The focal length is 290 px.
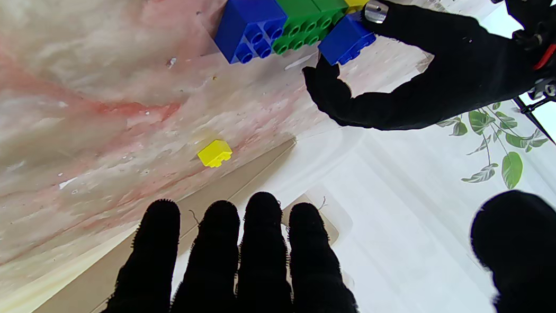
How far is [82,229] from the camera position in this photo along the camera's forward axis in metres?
0.335

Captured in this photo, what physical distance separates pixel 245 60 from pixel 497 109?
3.441ft

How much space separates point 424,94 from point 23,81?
0.249 m

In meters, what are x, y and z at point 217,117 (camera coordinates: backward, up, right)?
(-0.291, 0.039, -0.061)

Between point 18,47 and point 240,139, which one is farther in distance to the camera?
point 240,139

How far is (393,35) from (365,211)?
0.503 meters

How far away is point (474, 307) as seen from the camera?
627 millimetres

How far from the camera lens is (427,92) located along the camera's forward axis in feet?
0.744

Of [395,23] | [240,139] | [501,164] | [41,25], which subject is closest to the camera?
[41,25]

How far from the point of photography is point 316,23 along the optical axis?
203mm

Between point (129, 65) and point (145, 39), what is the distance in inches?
0.72

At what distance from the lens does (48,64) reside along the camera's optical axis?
12.3 cm

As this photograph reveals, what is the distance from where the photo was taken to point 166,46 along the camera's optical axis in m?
0.159

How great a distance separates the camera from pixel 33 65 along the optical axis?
119 millimetres

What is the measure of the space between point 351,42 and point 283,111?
20.2cm

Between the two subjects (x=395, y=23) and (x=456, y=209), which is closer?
(x=395, y=23)

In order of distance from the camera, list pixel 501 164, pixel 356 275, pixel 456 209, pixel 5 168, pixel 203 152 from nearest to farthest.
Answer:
pixel 5 168, pixel 203 152, pixel 356 275, pixel 456 209, pixel 501 164

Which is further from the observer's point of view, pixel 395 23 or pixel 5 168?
pixel 395 23

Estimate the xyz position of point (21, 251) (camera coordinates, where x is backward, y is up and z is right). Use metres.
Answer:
(-0.285, -0.100, -0.270)

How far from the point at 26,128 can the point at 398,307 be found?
2.157 ft

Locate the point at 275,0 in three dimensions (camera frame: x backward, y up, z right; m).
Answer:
(-0.173, 0.091, -0.002)

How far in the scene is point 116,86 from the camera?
160 mm

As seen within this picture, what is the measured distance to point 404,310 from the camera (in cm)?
58.2
